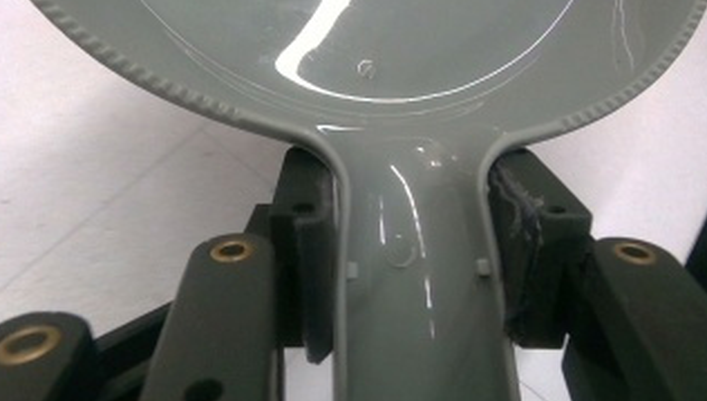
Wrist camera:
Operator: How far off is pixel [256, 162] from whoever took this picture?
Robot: 20.5 cm
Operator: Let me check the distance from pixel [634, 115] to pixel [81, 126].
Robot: 25.7 cm
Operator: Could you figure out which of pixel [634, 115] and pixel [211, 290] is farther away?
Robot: pixel [634, 115]
